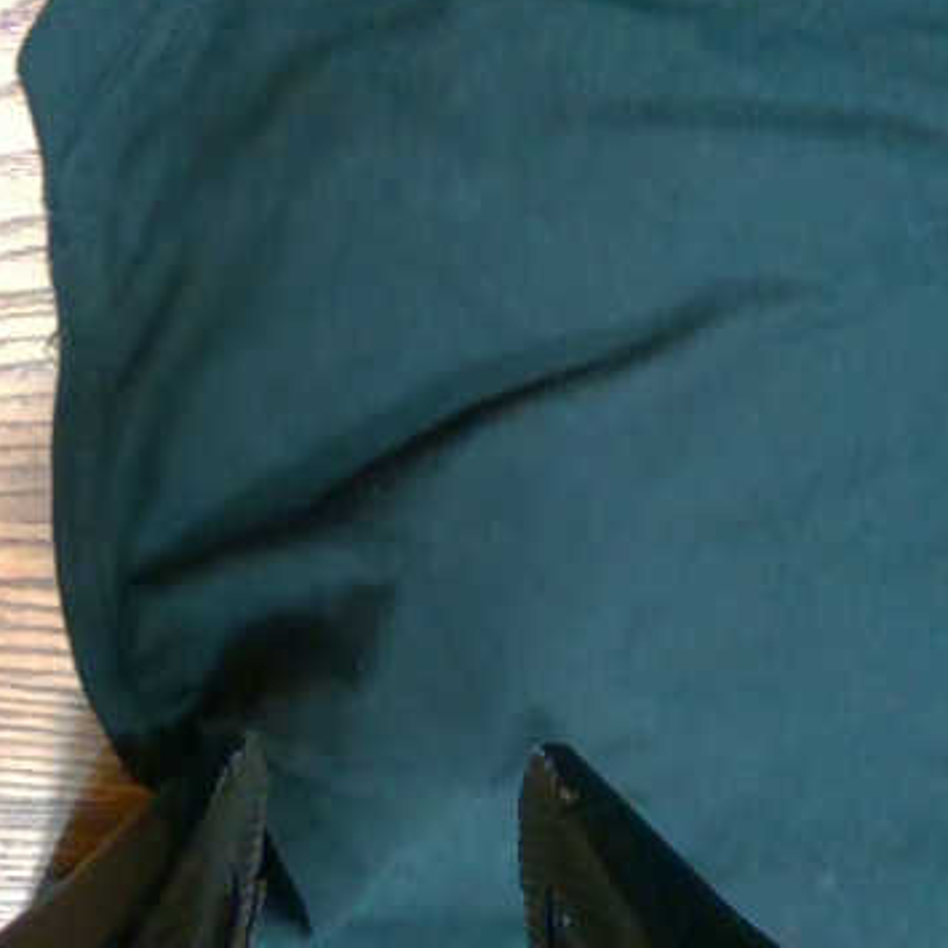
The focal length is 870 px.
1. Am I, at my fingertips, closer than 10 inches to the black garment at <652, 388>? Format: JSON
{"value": true}
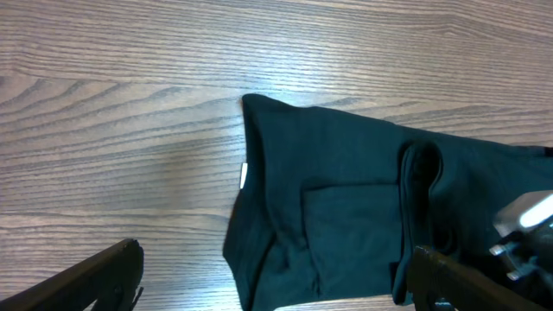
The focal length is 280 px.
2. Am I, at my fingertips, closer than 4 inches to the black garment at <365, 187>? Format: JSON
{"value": false}
